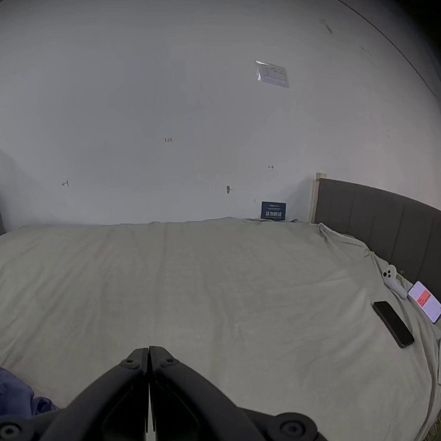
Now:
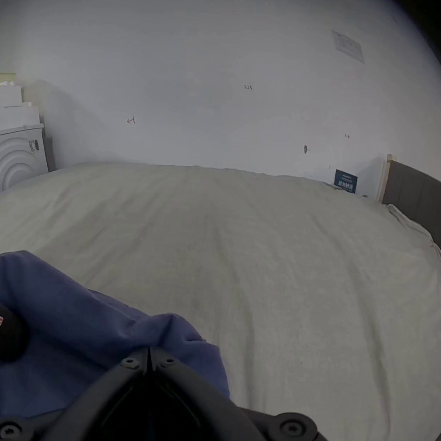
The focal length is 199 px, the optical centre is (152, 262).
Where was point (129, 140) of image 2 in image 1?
[65, 202]
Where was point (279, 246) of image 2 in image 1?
[145, 321]
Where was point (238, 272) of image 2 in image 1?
[98, 350]
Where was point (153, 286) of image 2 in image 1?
[40, 364]
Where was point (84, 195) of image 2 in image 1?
[14, 276]
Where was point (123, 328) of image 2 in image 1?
[9, 392]
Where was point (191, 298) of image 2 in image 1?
[60, 372]
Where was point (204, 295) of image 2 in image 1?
[68, 370]
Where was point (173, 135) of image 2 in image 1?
[103, 195]
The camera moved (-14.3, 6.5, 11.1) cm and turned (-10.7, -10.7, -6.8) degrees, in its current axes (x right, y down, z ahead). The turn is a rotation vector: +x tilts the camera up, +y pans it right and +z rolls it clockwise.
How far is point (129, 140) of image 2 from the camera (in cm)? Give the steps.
Match in image 1: (65, 202)
Lens distortion: too large to triangulate
Estimated depth ≈ 101.3 cm
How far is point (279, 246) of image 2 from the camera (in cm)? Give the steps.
Match in image 1: (145, 321)
Lens distortion: too large to triangulate
Estimated depth ≈ 26.0 cm
